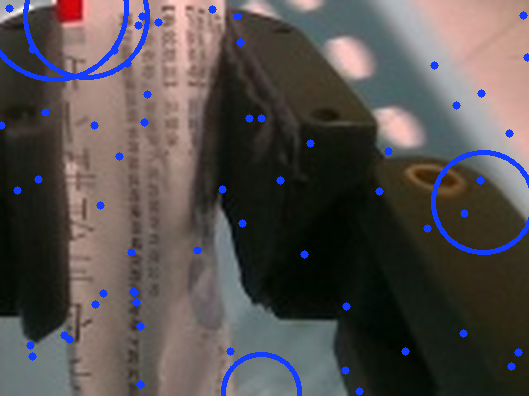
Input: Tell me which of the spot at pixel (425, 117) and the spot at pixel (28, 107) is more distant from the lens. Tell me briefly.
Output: Looks like the spot at pixel (425, 117).
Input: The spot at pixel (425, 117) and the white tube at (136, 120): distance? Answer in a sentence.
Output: That's roughly 6.0 centimeters.
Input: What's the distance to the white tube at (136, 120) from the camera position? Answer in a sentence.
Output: The white tube at (136, 120) sits about 8.5 centimeters away.
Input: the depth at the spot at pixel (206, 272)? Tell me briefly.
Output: Somewhere near 10.0 centimeters.
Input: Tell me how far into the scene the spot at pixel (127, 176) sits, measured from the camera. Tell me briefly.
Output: 8.7 centimeters.
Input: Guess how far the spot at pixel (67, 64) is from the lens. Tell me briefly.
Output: 8.4 centimeters from the camera.
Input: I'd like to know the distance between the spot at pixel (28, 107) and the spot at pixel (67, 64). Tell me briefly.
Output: Best guess: 1.1 centimeters.
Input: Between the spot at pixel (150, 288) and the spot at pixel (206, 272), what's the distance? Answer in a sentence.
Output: I get 0.9 centimeters.
